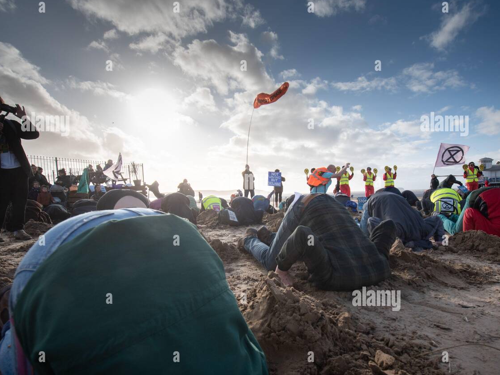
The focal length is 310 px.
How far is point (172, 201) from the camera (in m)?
3.585
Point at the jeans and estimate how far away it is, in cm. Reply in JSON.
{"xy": [30, 265], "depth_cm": 80.3}
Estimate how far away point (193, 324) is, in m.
0.839
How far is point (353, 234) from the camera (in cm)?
224.6
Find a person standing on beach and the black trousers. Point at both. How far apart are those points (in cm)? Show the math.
Person standing on beach: at (5, 162), depth ≈ 341.7 cm
Black trousers: at (11, 194), depth ≈ 353.4 cm
Gap in the image plane ≈ 35.5 cm
Depth gap = 353.4 - 341.7 = 11.7 cm
Straight-line distance = √(gap in the image plane² + depth gap²) = √(35.5² + 11.7²) = 37.4 cm
